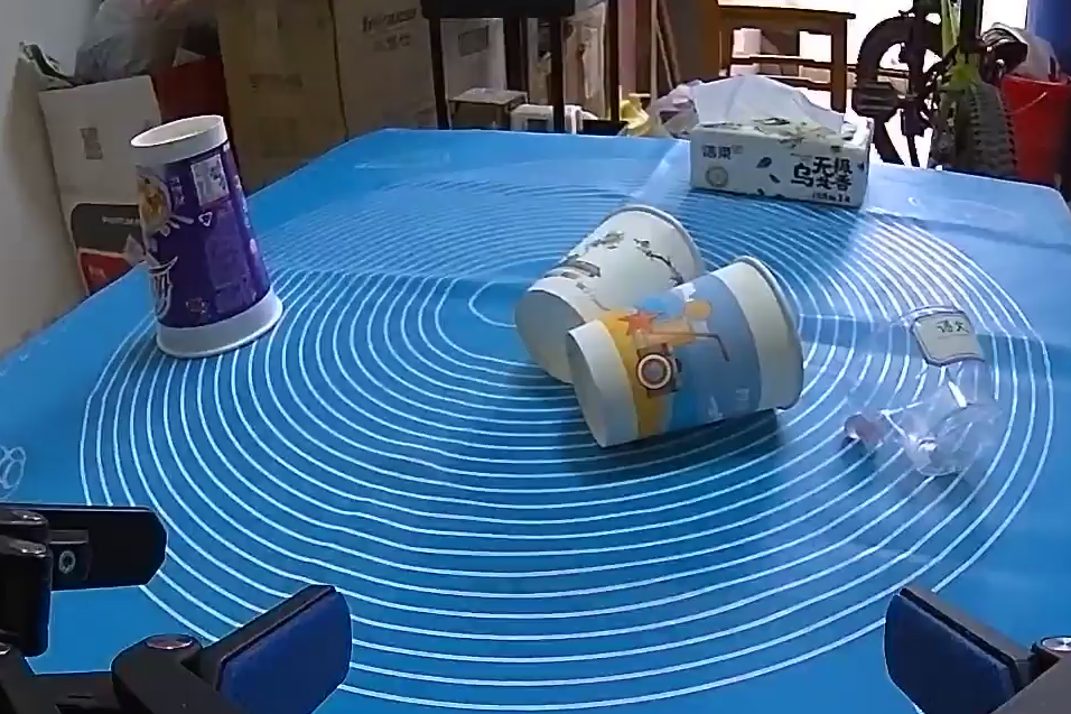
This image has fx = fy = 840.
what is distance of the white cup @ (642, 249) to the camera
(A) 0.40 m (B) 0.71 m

A

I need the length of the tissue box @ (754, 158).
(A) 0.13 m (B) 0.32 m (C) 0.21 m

A

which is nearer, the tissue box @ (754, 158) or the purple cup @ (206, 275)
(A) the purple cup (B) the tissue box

A

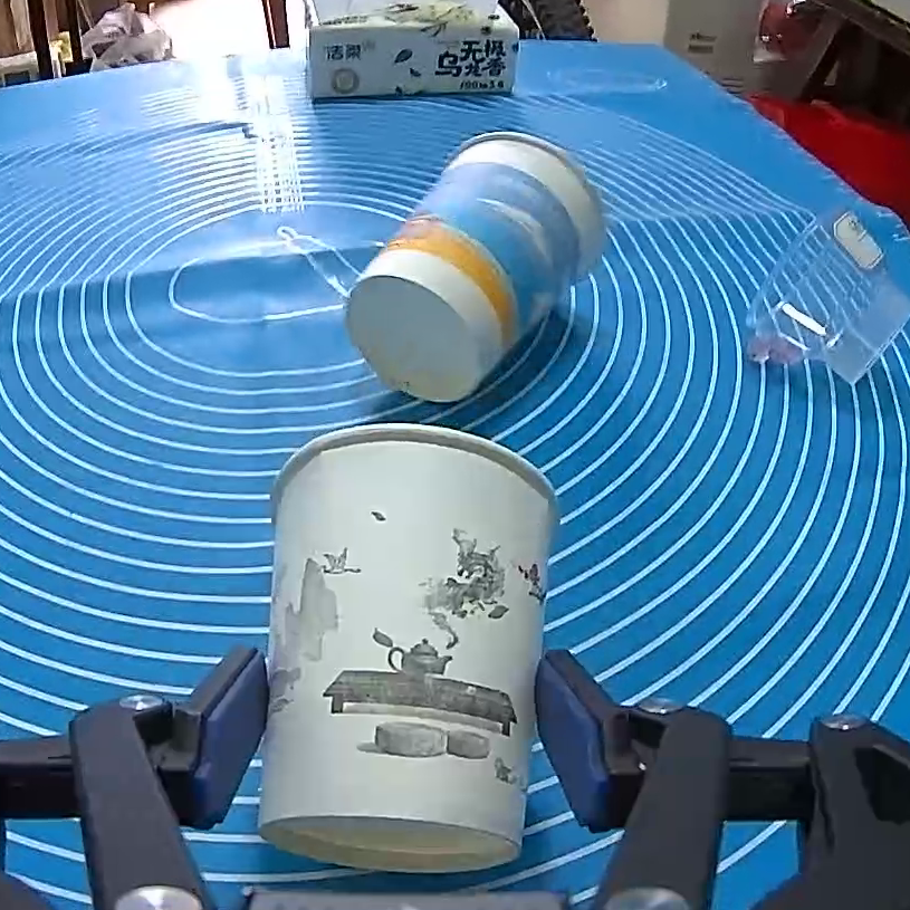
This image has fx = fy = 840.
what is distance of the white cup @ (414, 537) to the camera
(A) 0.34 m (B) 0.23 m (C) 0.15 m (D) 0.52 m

C

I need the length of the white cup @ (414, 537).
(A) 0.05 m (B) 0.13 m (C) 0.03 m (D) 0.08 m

D

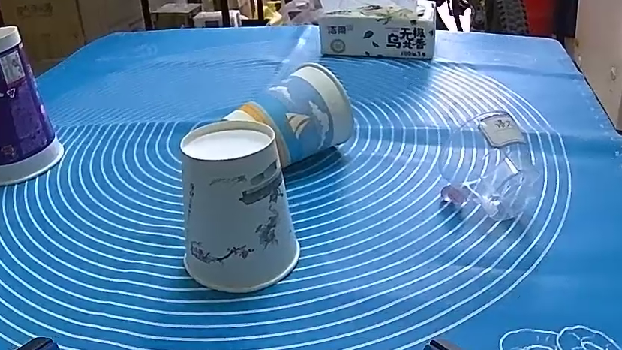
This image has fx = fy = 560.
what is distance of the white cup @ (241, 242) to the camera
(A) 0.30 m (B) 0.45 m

A

